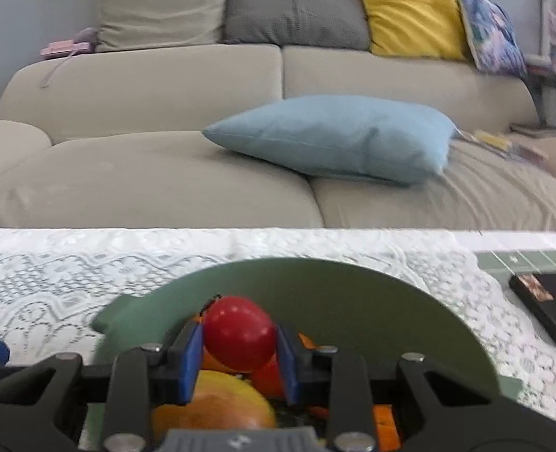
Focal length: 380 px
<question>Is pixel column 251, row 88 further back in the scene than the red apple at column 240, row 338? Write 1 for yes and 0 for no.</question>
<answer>1</answer>
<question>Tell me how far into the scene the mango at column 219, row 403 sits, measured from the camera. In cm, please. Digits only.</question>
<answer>17.6</answer>
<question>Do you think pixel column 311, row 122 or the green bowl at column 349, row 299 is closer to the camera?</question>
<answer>green bowl at column 349, row 299</answer>
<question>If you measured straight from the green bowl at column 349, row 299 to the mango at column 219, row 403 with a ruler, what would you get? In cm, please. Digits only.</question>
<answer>11.5</answer>
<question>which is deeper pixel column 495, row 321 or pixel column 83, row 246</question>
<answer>pixel column 83, row 246</answer>
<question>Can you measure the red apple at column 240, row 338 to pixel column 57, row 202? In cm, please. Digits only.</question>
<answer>56.5</answer>
